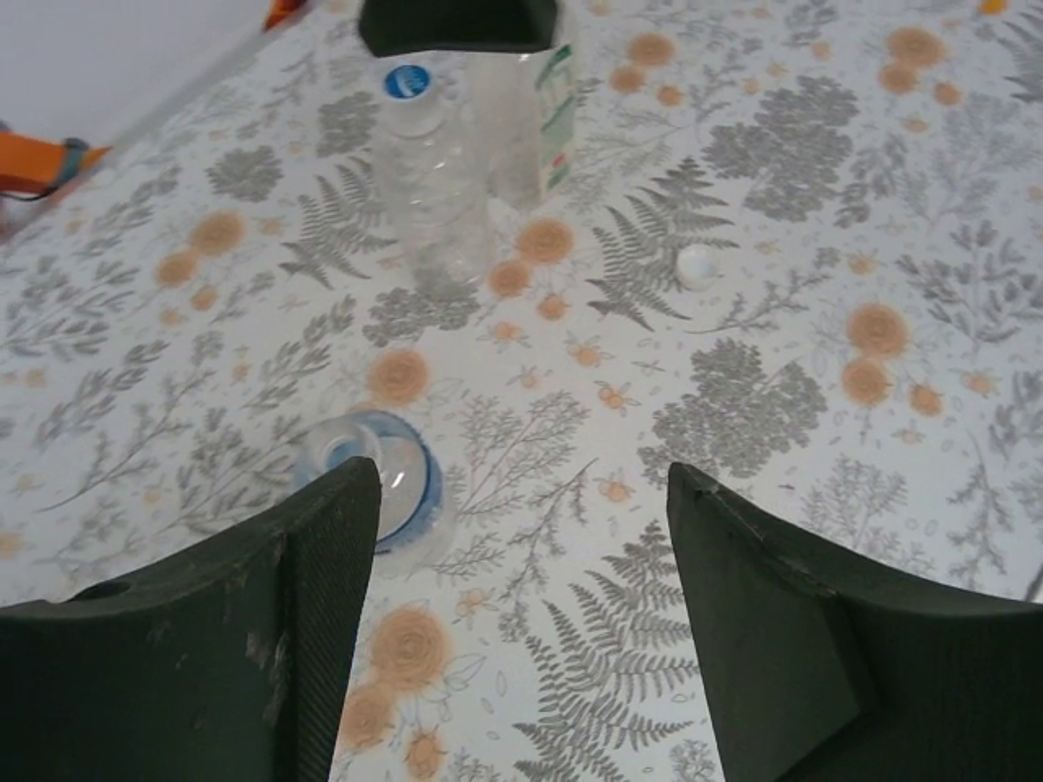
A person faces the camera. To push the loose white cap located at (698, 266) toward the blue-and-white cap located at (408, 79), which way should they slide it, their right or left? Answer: right
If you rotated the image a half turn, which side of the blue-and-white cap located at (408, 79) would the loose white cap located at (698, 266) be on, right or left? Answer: left
